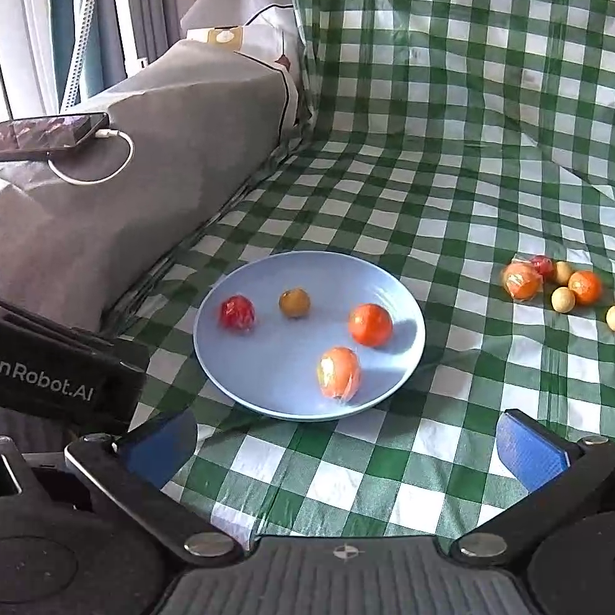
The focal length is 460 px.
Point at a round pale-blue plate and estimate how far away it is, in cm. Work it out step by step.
Position in the image: (265, 368)
Edge pixels: (194, 336), (424, 336)
Size in the image = 424 − 194 = 230 px
True size ≈ 19.4 cm
Depth = focal length × true size / size in the image = 460 × 19.4 / 230 = 38.8 cm
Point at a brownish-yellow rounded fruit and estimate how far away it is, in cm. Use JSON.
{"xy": [564, 298], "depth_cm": 43.4}
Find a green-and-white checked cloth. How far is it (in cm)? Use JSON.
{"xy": [519, 80], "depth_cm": 61.1}
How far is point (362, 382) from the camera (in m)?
0.36
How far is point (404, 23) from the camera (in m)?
0.61
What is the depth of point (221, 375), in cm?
35.7
